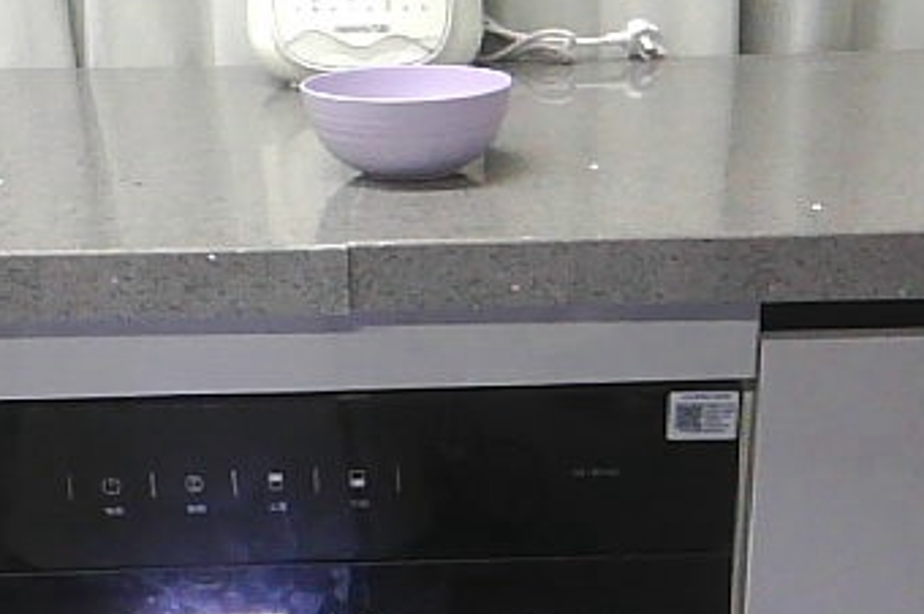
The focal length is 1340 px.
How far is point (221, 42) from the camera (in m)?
1.314
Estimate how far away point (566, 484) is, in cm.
78.1
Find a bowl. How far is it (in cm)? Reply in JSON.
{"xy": [398, 120], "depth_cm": 79.3}
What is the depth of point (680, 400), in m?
0.763
